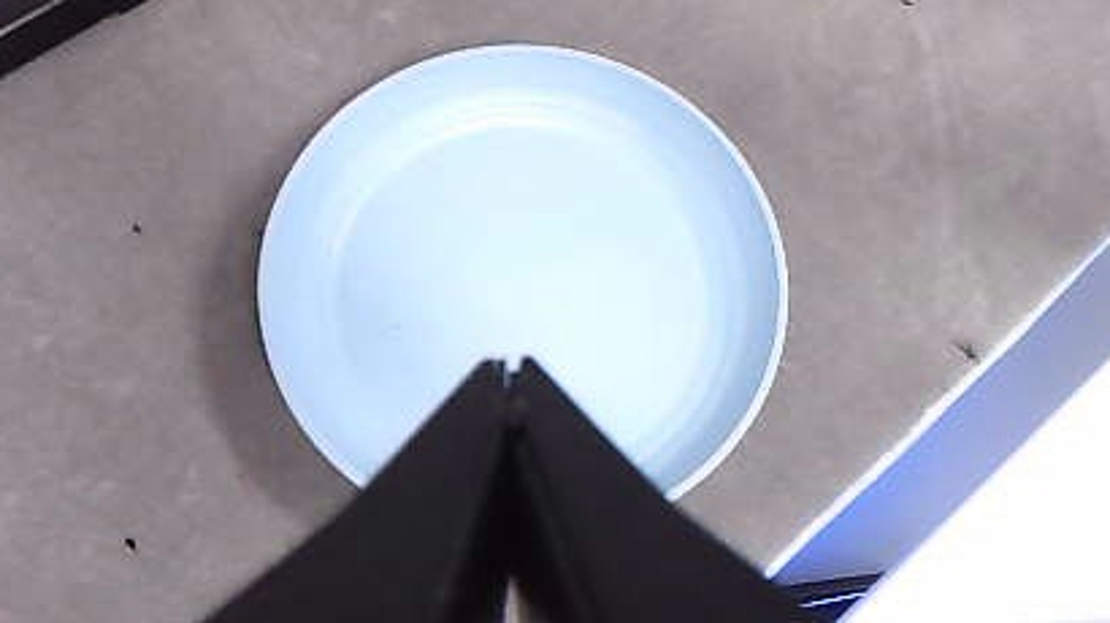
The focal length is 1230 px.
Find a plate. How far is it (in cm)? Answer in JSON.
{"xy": [515, 201], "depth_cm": 49.7}
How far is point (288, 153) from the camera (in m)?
0.510
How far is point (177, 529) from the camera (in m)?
0.440
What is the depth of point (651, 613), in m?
0.080
